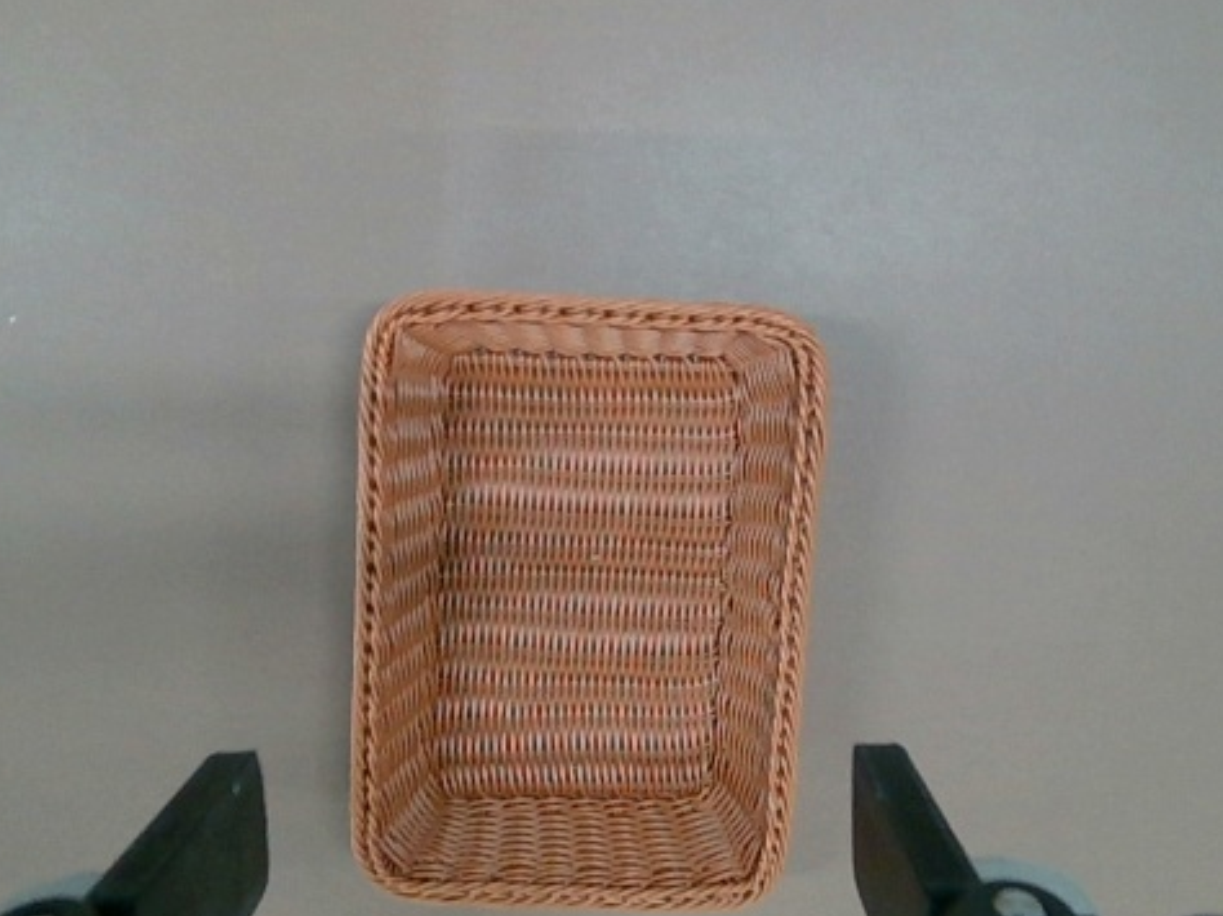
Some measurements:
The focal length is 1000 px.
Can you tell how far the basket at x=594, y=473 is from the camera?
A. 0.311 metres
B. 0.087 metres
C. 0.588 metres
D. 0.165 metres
C
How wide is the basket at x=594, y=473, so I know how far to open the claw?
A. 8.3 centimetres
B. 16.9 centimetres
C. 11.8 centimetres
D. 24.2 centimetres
D
